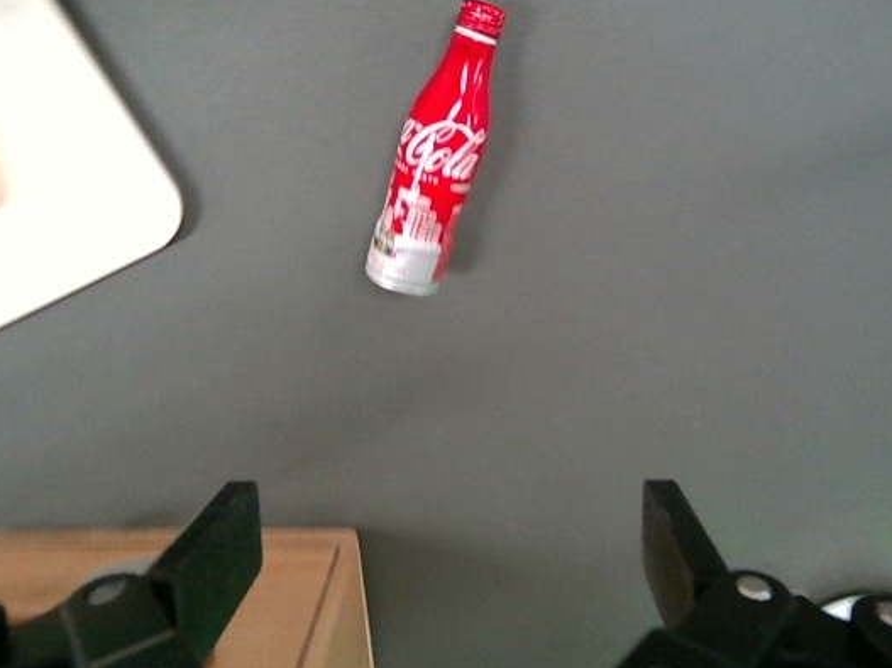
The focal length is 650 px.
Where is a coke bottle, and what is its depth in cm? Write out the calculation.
Location: (430, 176)
Edge pixels: (393, 292), (488, 3)
Apparent size = sqrt((488 - 393)^2 + (292 - 3)^2) = 304 px
Actual size ≈ 18.5 cm
Depth = focal length * actual size / apparent size = 650 * 18.5 / 304 = 39.6 cm
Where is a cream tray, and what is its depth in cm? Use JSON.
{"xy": [36, 200], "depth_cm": 43.1}
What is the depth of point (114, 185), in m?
0.43
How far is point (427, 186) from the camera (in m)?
0.40
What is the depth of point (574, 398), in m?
0.50
